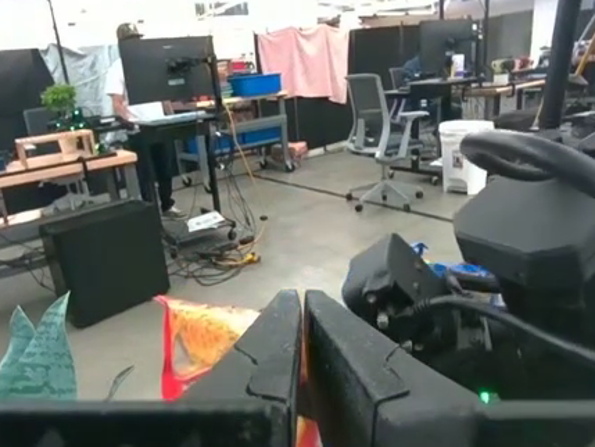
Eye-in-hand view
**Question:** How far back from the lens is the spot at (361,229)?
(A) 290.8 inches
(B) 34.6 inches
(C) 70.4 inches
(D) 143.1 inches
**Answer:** (D) 143.1 inches

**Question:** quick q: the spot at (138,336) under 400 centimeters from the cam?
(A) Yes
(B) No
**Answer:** (A) Yes

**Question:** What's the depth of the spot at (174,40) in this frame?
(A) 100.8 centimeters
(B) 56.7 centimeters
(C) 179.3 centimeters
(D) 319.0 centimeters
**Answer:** (D) 319.0 centimeters

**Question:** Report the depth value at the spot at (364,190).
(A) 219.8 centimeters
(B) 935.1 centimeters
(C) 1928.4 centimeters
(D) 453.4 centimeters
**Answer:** (D) 453.4 centimeters

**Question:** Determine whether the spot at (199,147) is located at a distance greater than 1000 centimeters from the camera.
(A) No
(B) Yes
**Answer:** (A) No

